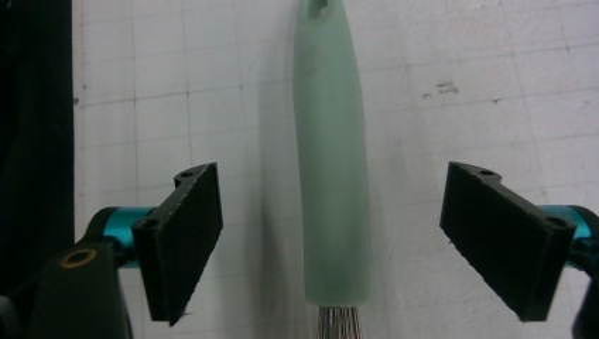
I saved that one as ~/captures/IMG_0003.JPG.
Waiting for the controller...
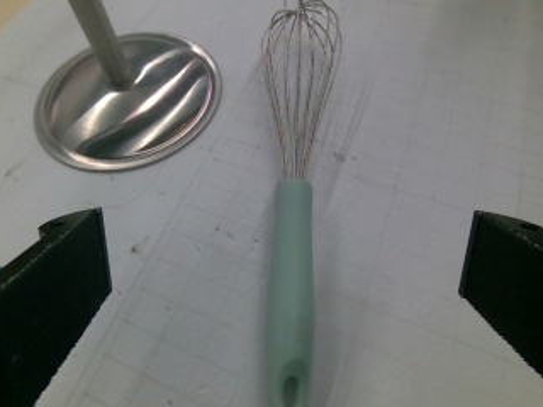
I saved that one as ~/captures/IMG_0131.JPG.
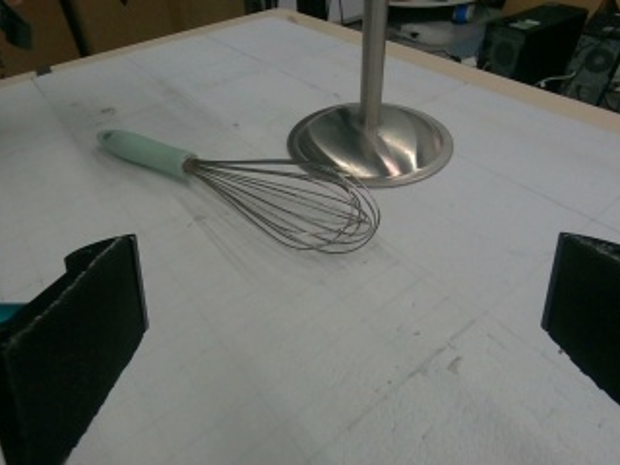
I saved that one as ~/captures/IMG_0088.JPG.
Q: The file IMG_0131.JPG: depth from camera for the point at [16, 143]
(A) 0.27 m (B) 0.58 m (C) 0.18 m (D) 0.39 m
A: A
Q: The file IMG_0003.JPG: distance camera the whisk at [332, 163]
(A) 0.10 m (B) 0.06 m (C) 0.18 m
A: A
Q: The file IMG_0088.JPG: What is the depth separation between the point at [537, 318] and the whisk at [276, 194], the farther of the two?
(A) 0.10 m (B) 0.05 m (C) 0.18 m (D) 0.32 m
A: A
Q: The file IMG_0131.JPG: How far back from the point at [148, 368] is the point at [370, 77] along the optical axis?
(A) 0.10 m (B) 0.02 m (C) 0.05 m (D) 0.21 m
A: A
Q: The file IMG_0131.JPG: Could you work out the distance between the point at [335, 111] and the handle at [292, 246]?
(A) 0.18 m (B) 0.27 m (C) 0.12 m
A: C
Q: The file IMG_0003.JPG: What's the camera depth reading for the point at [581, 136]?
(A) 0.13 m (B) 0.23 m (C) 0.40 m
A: A
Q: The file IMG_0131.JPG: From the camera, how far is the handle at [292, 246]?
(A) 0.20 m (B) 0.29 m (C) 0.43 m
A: A
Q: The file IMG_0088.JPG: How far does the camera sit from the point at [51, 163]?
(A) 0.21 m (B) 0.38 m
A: B
